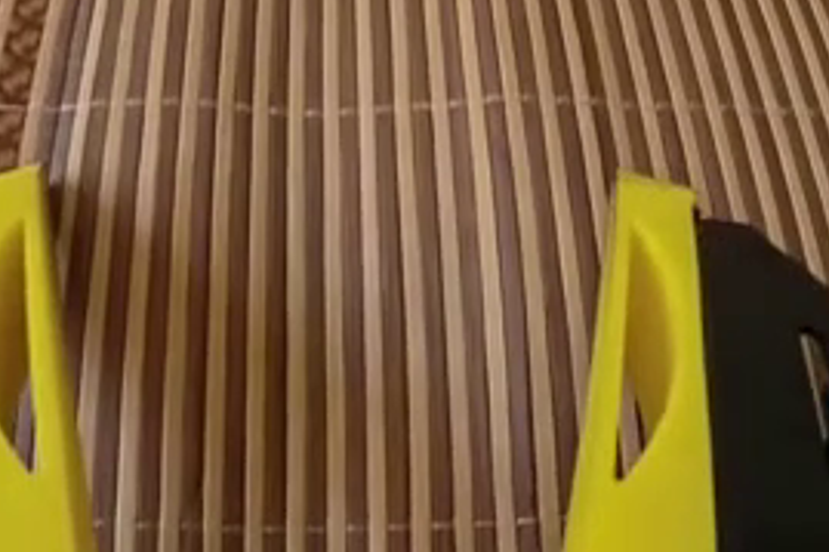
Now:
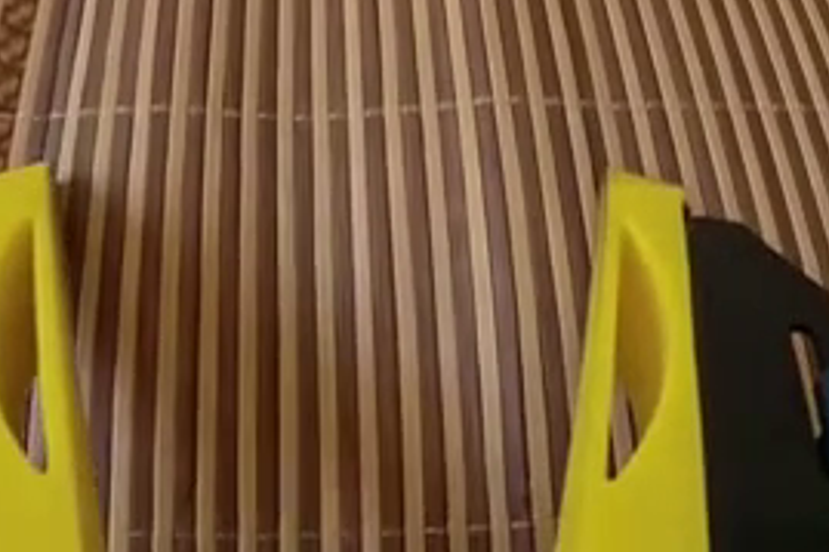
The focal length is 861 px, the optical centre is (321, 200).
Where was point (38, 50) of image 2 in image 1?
[50, 43]
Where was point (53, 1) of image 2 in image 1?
out of view
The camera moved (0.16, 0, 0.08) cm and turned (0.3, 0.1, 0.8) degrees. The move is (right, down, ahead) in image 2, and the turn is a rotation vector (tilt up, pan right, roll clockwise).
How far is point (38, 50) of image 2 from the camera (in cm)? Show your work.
Match in image 1: (50, 43)
Lens distortion: too large to triangulate
Depth by eye: about 16.8 cm
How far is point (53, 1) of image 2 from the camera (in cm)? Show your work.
Match in image 1: out of view, so can't triangulate
Depth by eye: about 17.4 cm
